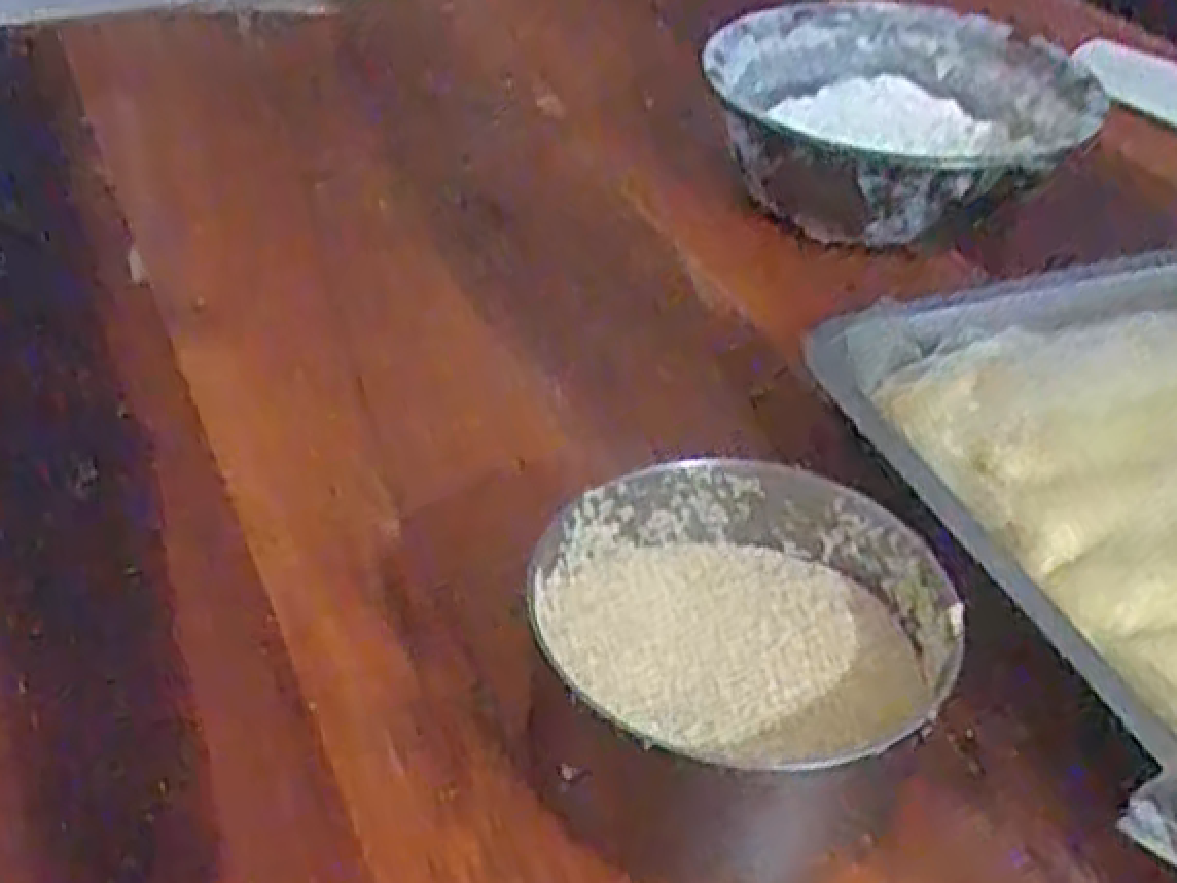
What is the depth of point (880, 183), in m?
0.74
